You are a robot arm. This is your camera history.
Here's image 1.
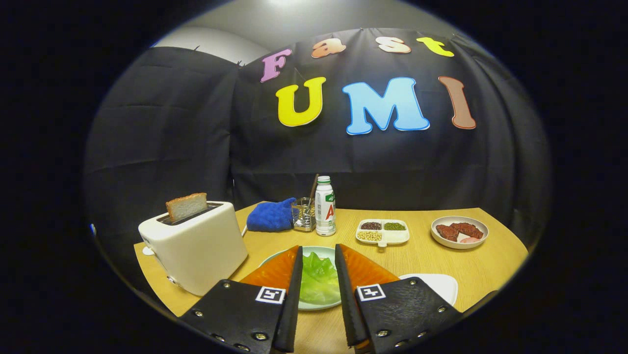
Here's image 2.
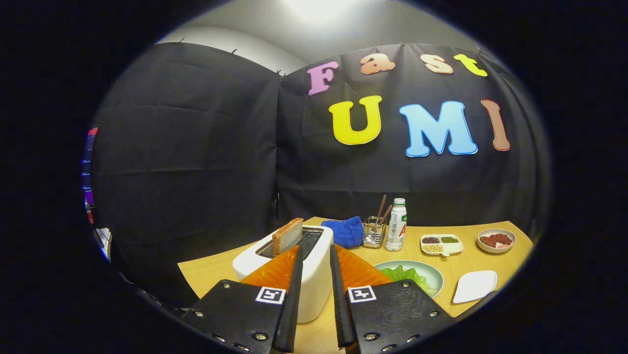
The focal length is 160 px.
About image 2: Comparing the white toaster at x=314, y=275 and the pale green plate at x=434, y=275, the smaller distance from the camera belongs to the white toaster.
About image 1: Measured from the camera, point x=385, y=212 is 636 millimeters away.
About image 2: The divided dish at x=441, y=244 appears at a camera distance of 400 millimeters.
